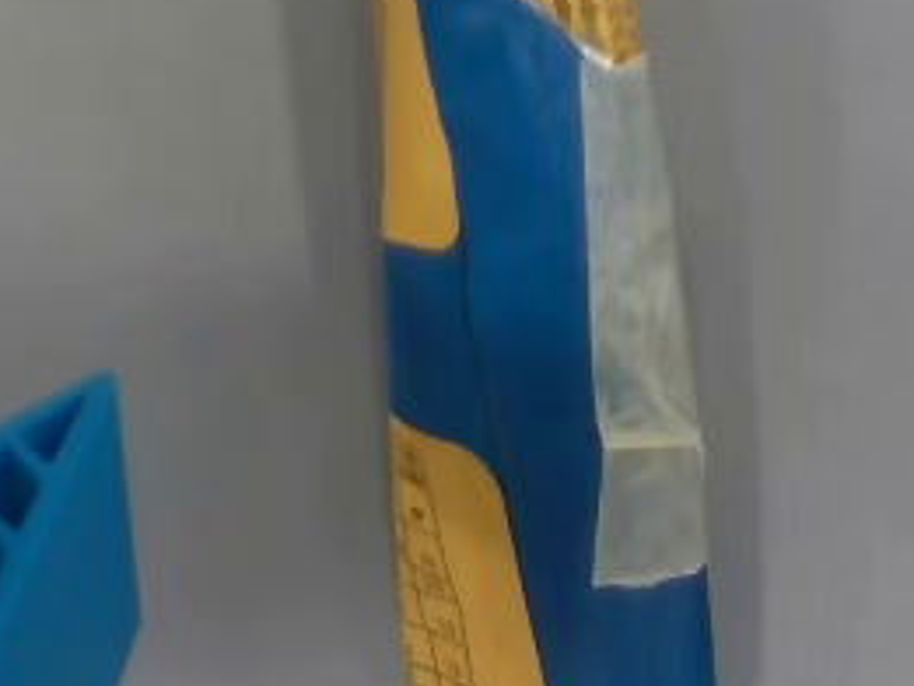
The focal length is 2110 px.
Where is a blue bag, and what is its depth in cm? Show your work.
Position in the image: (548, 463)
Endpoints: (391, 328), (681, 303)
Size in pixels = √((681 - 391)² + (328 - 303)²) = 291 px
True size ≈ 3.2 cm
Depth = focal length × true size / size in pixels = 2110 × 3.2 / 291 = 23.2 cm
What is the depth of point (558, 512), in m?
0.224
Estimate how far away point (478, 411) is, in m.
0.223
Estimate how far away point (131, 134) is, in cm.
24.1
